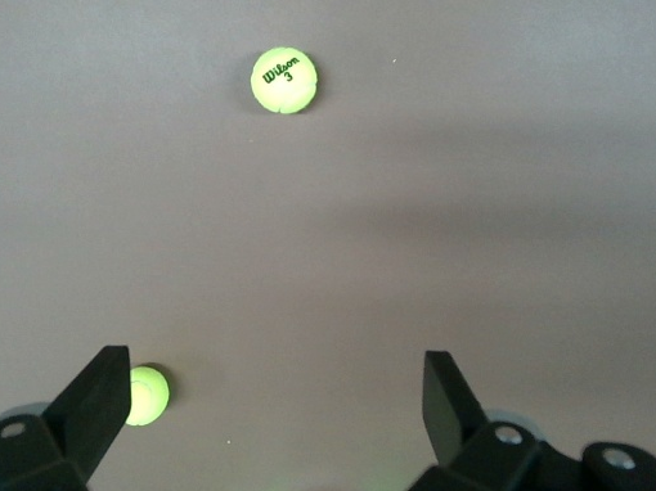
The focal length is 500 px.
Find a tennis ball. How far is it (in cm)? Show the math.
Position in the image: (283, 79)
Endpoints: (251, 80), (317, 80)
Size in pixels = 317 - 251 = 66 px
Actual size ≈ 6.7 cm
Depth = focal length · actual size / size in pixels = 500 · 6.7 / 66 = 50.8 cm
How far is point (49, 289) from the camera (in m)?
0.615
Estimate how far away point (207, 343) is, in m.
0.627
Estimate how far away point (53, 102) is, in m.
0.566
